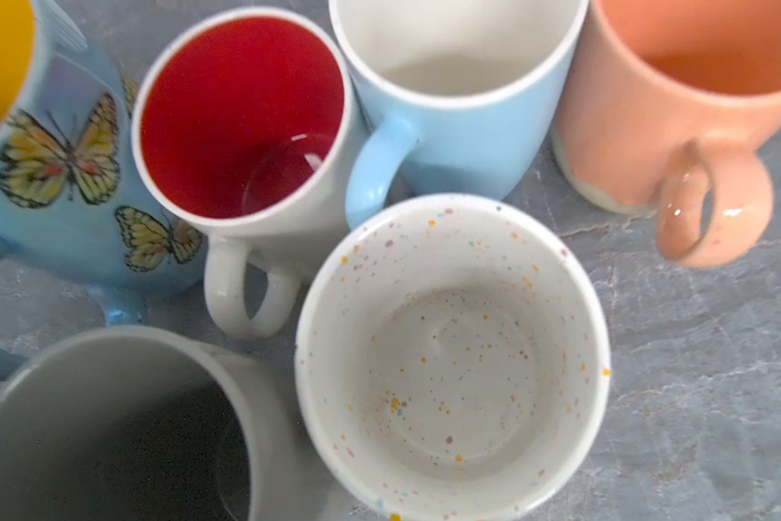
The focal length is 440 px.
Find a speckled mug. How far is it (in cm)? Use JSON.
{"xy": [452, 378], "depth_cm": 21.5}
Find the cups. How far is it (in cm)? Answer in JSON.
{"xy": [242, 115], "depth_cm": 20.2}
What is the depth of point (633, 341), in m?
0.213
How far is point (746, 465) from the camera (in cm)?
19.7
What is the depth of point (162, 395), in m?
0.154
